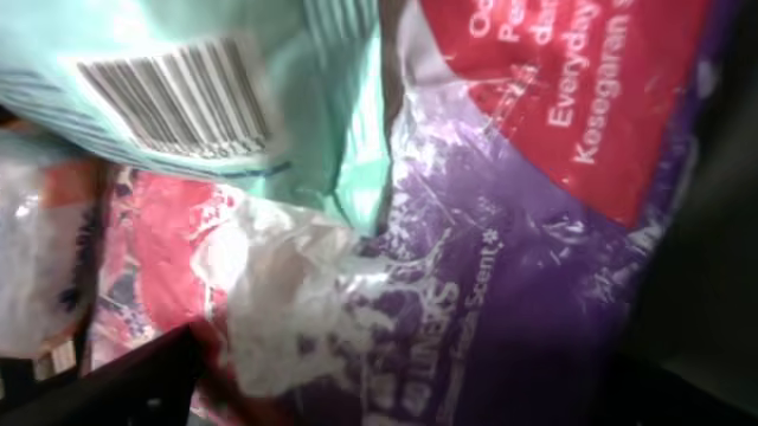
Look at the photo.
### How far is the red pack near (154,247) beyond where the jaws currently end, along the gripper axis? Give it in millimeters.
10

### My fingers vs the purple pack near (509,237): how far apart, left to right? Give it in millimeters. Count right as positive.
+24

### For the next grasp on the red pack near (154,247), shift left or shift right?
left

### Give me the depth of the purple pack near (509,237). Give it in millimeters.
70

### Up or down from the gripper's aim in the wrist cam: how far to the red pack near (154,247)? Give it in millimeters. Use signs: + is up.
+23

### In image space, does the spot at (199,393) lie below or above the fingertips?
below

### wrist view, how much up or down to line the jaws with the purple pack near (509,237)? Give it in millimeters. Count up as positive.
+38

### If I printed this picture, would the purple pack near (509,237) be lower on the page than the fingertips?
no

